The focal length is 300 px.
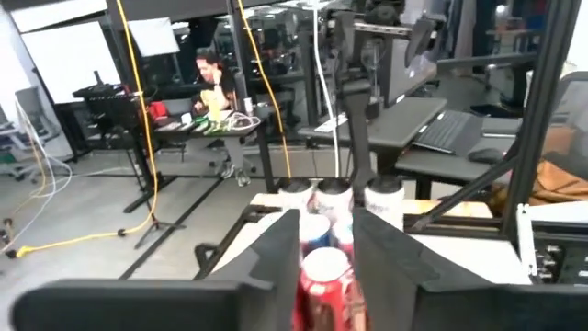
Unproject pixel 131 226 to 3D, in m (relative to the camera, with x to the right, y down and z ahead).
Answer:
(-1.433, 0.504, 2.566)

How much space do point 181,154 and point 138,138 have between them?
170.2cm

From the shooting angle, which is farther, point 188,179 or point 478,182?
point 188,179

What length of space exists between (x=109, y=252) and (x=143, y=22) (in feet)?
7.346

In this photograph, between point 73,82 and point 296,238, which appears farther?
point 73,82

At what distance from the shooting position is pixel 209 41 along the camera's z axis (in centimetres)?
342.5

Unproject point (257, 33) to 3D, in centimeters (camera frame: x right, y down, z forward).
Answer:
(-43.8, -151.3, 332.2)

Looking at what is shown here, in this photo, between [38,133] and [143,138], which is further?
[38,133]

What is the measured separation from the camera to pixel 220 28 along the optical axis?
11.031ft

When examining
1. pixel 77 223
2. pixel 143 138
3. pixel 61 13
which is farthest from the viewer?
pixel 61 13

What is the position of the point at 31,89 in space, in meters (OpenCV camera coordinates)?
(-3.287, -0.978, 3.648)

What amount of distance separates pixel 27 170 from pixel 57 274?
2.625 metres

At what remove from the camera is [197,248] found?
81.7cm

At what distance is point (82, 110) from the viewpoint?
12.664 ft

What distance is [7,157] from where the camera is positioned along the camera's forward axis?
3.852 meters

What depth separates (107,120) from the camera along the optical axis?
231.0 cm

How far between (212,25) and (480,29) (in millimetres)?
3003

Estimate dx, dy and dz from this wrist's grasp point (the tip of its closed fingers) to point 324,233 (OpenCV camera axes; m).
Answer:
(0.028, 0.068, 0.293)

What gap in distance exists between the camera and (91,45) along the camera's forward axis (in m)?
3.439

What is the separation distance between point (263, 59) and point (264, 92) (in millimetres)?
391

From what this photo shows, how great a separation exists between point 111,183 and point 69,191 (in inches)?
18.47

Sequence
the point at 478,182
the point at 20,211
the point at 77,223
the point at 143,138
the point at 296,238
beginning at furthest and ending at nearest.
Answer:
the point at 20,211
the point at 77,223
the point at 143,138
the point at 478,182
the point at 296,238

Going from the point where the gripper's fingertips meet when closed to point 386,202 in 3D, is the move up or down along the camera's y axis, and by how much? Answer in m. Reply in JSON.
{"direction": "down", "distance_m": 0.031}

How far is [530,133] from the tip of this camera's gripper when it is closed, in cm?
69.6

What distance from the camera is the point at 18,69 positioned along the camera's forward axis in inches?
142.95

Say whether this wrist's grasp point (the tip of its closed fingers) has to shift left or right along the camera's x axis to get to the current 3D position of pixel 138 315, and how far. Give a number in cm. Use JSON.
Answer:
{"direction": "left", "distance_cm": 3.0}

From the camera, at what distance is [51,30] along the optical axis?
11.325ft
